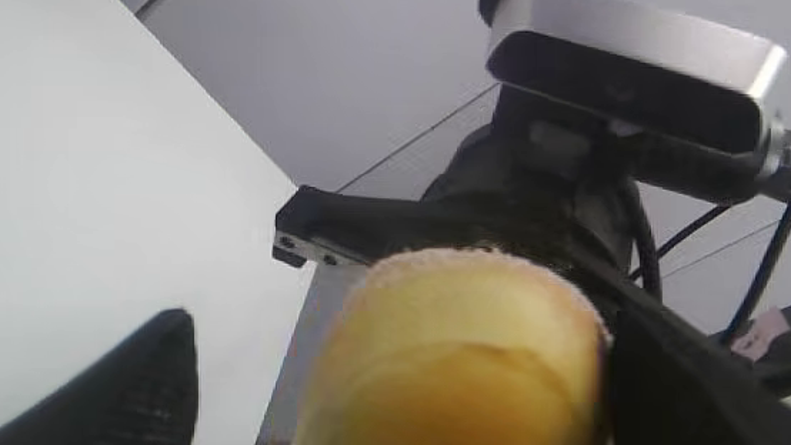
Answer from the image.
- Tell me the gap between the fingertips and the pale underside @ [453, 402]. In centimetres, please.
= 2
